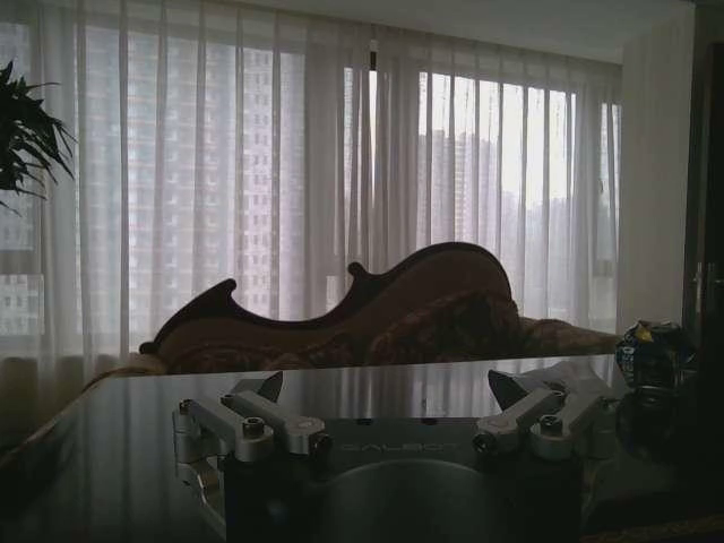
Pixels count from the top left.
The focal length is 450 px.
Input: Estimate the real-world distance between the point at (153, 515) and the can at pixel (647, 350). I need it in m. A rough figure will do. Number only.
Output: 0.6
Input: Tell me how far into the scene the can at pixel (647, 350) sits, measured from the camera. I need it in m. A rough figure will do. Number only.
Output: 0.6
Input: Which one is deeper in the image, the point at (546, 251) or the point at (153, 515)?
Output: point at (546, 251)
Input: Please compute the straight-line distance between the point at (134, 318) and the point at (546, 251). I need it in m. A rough figure will do. Number only.
Output: 2.6
